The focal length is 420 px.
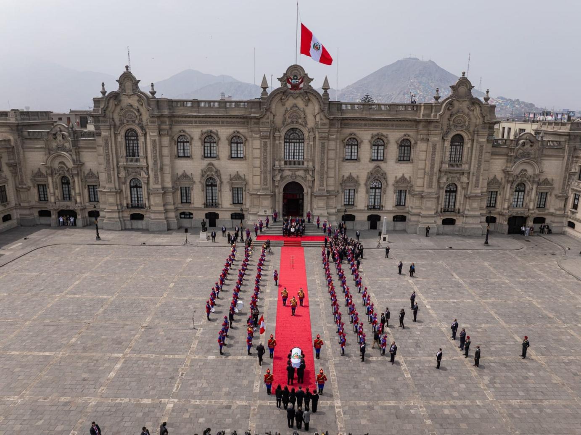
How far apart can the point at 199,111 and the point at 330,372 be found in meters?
35.8

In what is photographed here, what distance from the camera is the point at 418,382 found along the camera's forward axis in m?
23.9

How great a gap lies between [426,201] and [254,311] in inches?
1198

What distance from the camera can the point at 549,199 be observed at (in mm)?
52812

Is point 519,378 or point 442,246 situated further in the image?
point 442,246

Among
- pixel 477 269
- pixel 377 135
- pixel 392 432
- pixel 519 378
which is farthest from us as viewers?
pixel 377 135

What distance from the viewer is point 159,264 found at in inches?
1618

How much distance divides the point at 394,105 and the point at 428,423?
1476 inches

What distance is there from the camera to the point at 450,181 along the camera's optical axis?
5109 cm

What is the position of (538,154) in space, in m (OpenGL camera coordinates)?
(29.65, 7.53, -50.75)

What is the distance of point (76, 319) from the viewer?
99.1 feet

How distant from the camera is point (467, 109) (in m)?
48.9

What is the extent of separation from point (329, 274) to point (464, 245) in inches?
799

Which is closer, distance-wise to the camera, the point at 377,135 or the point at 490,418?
the point at 490,418

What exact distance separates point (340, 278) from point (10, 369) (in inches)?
936

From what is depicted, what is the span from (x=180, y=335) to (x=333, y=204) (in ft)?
92.5

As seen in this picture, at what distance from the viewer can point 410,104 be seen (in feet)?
162

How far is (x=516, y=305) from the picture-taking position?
33500 mm

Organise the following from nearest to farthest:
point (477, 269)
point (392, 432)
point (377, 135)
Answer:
point (392, 432) < point (477, 269) < point (377, 135)

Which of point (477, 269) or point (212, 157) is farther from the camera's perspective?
point (212, 157)

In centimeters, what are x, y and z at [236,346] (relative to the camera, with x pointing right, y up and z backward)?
(-343, -822, -2716)

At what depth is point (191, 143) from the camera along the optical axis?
5091 cm

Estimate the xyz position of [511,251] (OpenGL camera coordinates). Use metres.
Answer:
(24.21, -3.73, -46.56)
